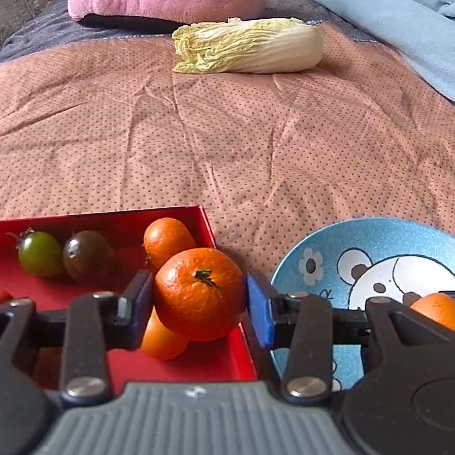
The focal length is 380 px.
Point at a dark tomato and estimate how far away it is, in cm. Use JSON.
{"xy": [89, 255], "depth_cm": 22.6}
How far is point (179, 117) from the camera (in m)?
0.41
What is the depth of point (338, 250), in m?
0.27
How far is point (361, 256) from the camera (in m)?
0.28
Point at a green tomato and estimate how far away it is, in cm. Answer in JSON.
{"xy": [38, 254], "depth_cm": 23.1}
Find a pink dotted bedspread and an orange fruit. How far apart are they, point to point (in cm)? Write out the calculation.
Pink dotted bedspread: at (191, 138), depth ≈ 38.0 cm
Orange fruit: at (166, 237), depth ≈ 23.6 cm
Offset in the image plane ≈ 8.2 cm
Depth offset = 38.0 - 23.6 = 14.4 cm
Distance = √(offset in the image plane² + depth offset²) = √(8.2² + 14.4²) = 16.6 cm
